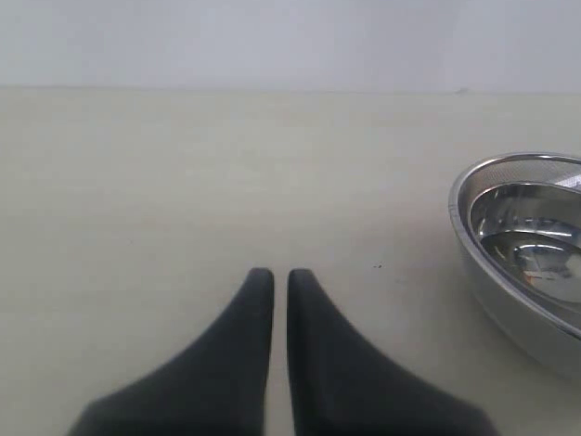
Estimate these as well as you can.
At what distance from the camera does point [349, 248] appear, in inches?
It's 15.8 in away.
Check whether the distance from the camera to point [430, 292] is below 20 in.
yes
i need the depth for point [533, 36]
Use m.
0.645 m from the camera.
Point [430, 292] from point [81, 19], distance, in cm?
55.9 cm or so.
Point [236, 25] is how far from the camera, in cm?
Depth: 61.7 cm.
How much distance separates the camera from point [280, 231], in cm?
About 41.4 cm from the camera.
